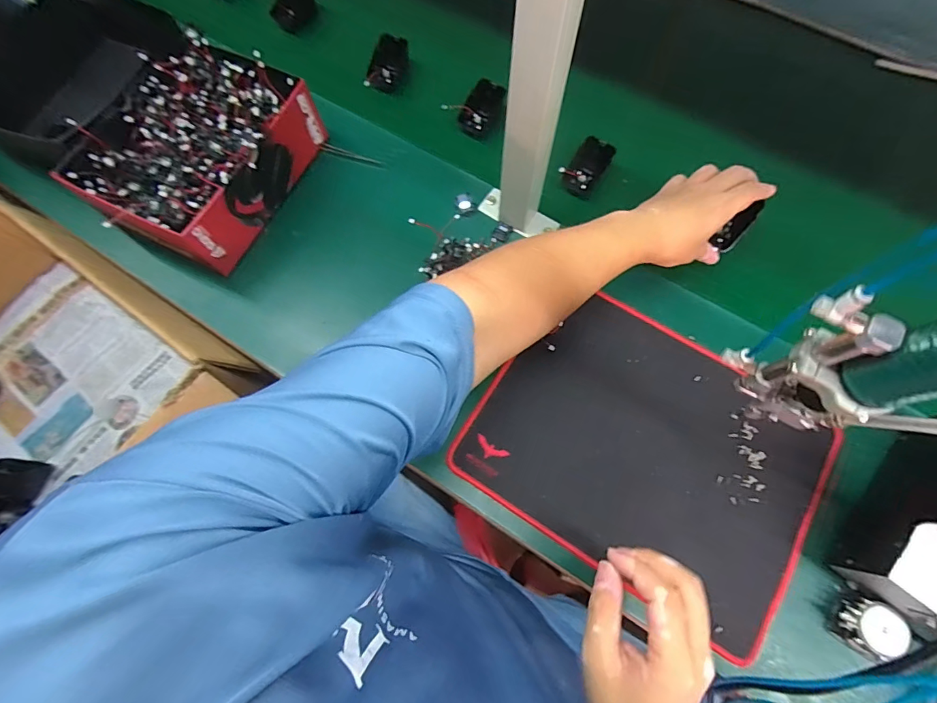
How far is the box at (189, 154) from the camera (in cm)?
56.3
